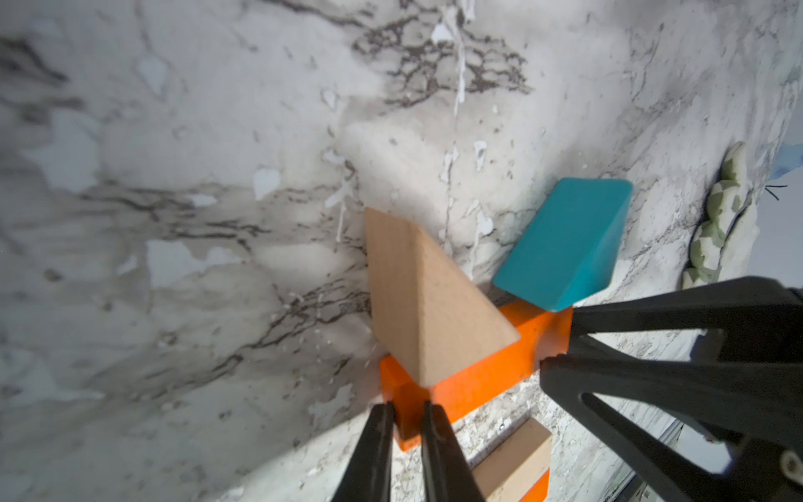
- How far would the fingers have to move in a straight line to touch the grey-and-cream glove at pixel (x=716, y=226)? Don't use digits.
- Thirty-six centimetres
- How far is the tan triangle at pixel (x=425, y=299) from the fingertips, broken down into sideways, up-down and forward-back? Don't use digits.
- Right: zero centimetres, up: five centimetres, back: one centimetre
